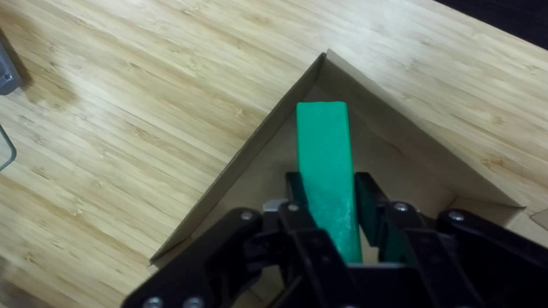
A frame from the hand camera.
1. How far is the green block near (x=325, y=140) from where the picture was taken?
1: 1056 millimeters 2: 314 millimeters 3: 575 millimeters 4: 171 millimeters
4
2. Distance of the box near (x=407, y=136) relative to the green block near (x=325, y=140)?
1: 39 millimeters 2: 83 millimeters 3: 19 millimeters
2
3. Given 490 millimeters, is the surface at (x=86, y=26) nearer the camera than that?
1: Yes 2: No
1
